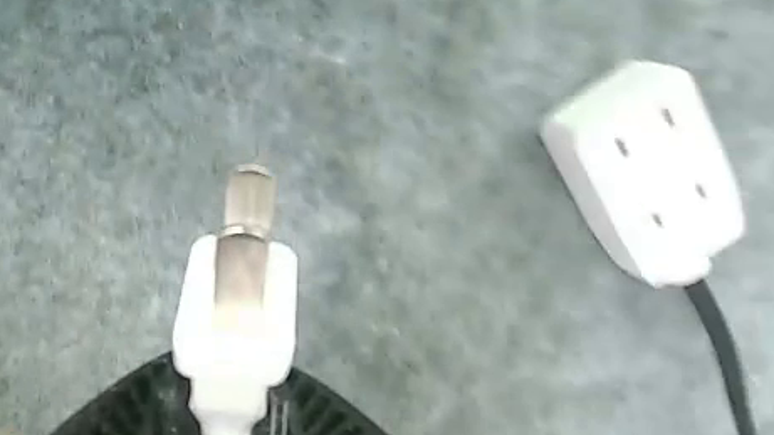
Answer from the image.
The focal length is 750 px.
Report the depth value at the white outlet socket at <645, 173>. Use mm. 177 mm.
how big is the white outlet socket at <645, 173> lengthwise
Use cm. 5.8 cm.
